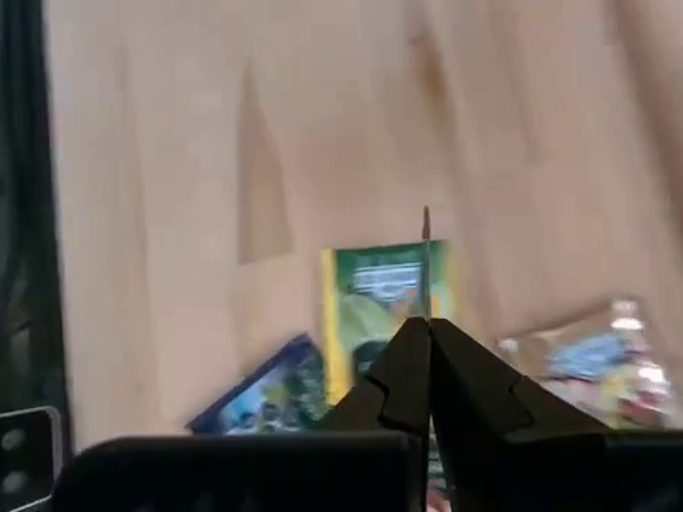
Q1. What's the camera depth reading for the surface at <236, 367>? (in millimeters) Just the number.
A1. 235

Q2. What's the range from the camera to the surface at <386, 219>? (in millimeters) Just the number.
A2. 230

Q3. Which sits in front relative to the camera, the surface at <165, 51> or the surface at <420, 263>?
A3. surface at <420, 263>

Q4. What's the z-distance of the surface at <335, 386> from the camera? (in millimeters) Just the number.
A4. 219

Q5. From this vantage point, how far off is the surface at <46, 406>? (in millimeters) Just the number.
A5. 242

Q6. What's the depth to the surface at <78, 241>? (in millimeters) Just the number.
A6. 268

Q7. If I drew a straight line from the surface at <335, 386> to the surface at <78, 241>, how long would it be? (in millimeters) Just the number.
A7. 164

